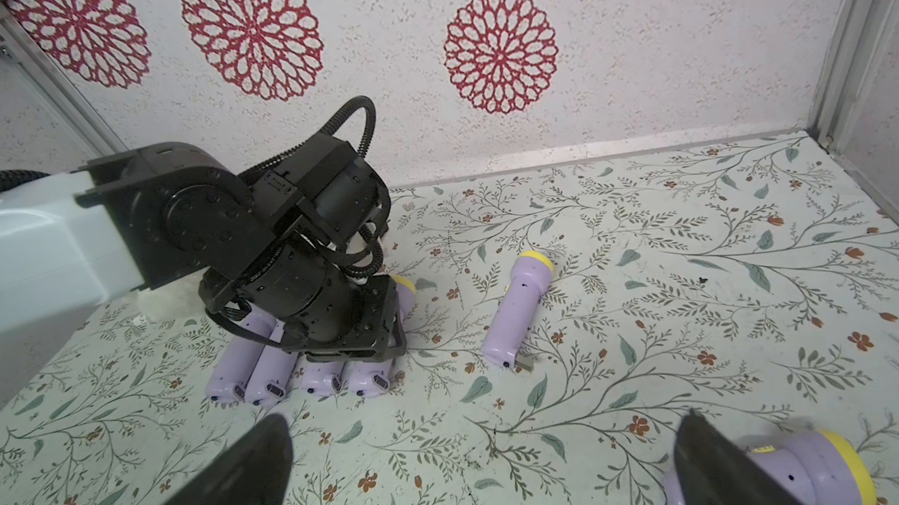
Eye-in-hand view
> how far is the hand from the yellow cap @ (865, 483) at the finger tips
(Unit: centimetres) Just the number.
30.6
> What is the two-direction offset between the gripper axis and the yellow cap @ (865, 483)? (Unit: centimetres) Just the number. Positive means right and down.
(24.1, 16.5)
